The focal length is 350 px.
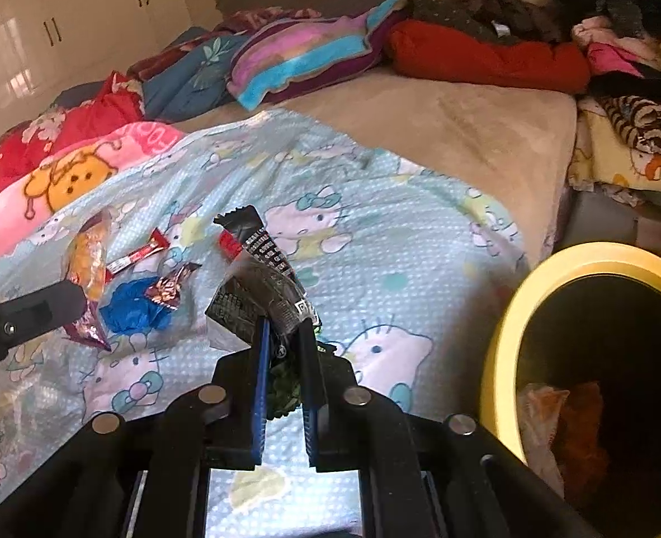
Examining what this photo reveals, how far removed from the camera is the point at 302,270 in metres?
0.312

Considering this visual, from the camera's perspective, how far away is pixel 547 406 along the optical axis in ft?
1.068

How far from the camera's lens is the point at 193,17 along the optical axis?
2.209m

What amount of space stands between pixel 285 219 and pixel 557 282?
0.281m

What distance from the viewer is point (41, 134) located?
0.592 metres

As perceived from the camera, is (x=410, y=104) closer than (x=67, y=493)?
No

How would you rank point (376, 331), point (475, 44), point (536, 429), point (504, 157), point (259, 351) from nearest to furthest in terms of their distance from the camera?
point (259, 351), point (376, 331), point (536, 429), point (504, 157), point (475, 44)

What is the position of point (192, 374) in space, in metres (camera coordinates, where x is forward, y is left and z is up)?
(0.246, 0.106, -0.085)

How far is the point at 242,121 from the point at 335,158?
36.1 centimetres

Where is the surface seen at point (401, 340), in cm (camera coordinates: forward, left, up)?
(25.3, -5.4, -5.4)

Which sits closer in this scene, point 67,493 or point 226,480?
point 67,493

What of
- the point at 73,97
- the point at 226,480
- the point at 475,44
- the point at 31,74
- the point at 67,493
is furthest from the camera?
the point at 31,74

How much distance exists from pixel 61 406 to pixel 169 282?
0.546 feet

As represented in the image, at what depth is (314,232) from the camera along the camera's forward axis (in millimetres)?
350

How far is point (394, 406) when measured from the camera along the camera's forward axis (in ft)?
0.264

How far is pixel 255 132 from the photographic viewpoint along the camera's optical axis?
1.868 feet

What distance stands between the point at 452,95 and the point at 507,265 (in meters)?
0.460

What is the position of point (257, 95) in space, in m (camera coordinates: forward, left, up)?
(0.648, 0.147, 0.367)

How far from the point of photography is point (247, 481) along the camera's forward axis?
0.186 meters

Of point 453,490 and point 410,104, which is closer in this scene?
point 453,490

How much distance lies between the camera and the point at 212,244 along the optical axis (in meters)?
0.366

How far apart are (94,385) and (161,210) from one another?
266 millimetres

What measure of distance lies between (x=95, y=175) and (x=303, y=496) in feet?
2.056
